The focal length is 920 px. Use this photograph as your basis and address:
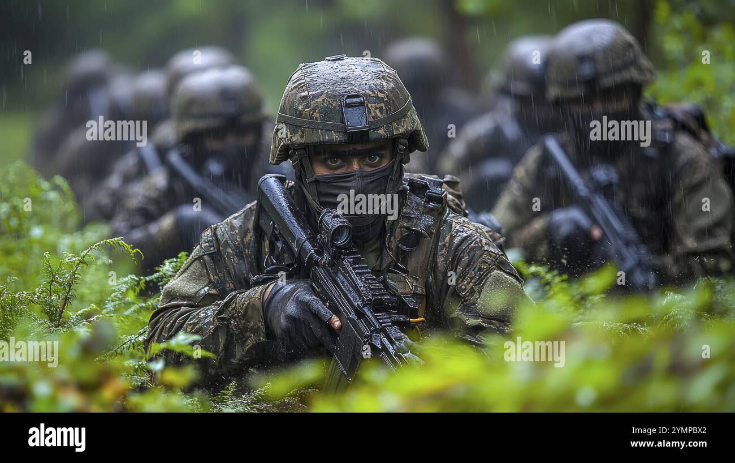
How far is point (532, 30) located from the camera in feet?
50.9

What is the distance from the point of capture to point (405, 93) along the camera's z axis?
14.1 feet

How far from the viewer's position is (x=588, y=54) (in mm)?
8016

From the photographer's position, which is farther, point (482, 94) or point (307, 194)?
point (482, 94)

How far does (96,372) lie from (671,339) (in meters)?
1.28

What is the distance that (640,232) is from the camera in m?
7.27

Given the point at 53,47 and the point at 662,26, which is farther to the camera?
the point at 53,47

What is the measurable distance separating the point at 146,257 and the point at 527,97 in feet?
18.4

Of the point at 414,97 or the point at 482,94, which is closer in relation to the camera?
the point at 414,97

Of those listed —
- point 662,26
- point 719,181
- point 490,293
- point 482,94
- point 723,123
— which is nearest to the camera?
point 490,293

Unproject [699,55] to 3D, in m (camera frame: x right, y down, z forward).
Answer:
(3.98, -2.11, 11.04)

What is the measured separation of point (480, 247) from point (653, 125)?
147 inches

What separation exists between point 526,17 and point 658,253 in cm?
911

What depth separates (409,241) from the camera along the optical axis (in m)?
4.21

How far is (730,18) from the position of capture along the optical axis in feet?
34.8

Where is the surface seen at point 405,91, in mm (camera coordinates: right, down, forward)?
(178, -651, 4289)

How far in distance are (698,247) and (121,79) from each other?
11808mm

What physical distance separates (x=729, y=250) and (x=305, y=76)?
400 centimetres

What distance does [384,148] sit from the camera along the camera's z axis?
411cm

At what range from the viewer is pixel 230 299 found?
407 centimetres

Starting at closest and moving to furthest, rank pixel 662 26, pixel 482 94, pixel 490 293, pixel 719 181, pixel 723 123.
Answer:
pixel 490 293, pixel 719 181, pixel 723 123, pixel 662 26, pixel 482 94

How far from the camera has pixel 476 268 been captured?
4.14 m

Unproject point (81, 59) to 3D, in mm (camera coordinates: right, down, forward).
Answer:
(-5435, -3267, 17500)
